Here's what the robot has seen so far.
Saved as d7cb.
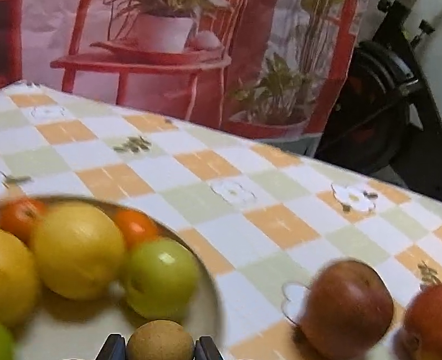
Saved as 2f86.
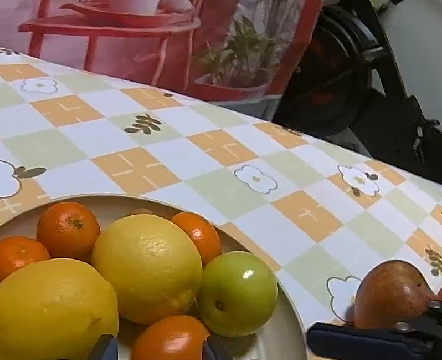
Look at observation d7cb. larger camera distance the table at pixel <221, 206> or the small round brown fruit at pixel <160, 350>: the table
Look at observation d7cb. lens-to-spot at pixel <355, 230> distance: 0.41 metres
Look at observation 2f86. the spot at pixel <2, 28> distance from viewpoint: 0.62 metres
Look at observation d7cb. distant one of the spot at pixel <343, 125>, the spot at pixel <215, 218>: the spot at pixel <343, 125>
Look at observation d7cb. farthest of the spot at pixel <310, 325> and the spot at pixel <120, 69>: the spot at pixel <120, 69>
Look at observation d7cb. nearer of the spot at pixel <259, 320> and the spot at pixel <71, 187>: the spot at pixel <259, 320>
